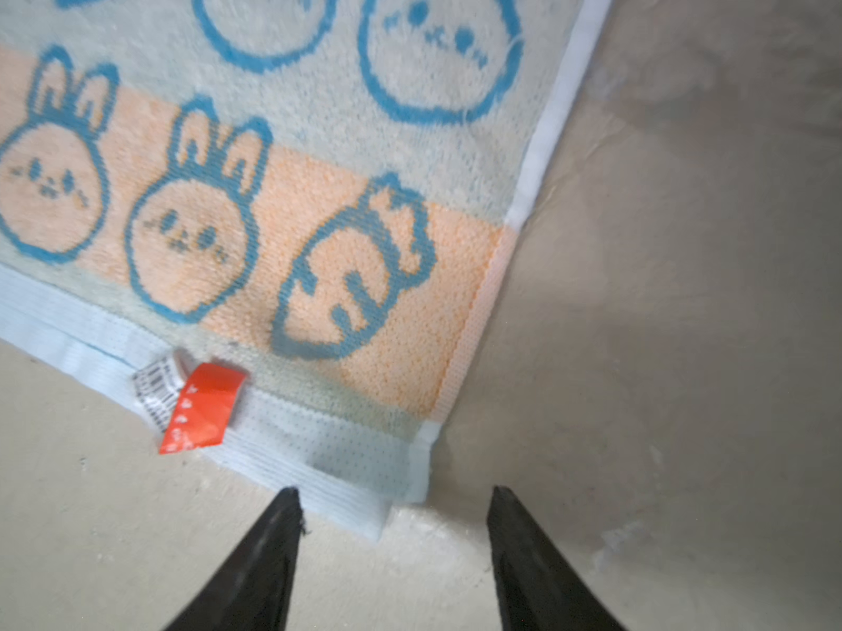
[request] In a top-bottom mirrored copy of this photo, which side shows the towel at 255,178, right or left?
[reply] left
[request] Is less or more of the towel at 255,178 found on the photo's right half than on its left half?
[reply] less
